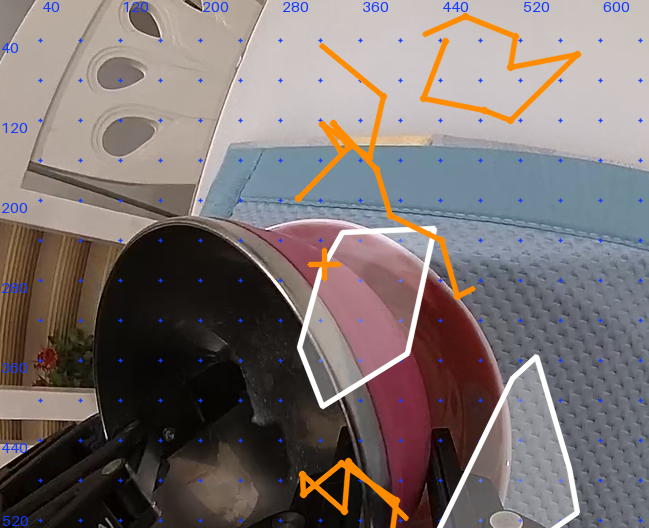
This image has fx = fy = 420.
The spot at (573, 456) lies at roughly 13.2 cm from the camera.
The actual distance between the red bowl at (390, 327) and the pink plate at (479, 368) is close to 3.0 cm.
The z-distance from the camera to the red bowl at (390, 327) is 10.5 cm.
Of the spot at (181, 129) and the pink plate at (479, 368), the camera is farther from the spot at (181, 129).
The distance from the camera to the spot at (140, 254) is 12.0 cm.
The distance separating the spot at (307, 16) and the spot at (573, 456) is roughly 32.5 cm.
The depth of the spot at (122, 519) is 8.5 cm.
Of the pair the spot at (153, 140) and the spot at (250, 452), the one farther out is the spot at (153, 140).
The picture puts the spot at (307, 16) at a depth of 28.2 cm.
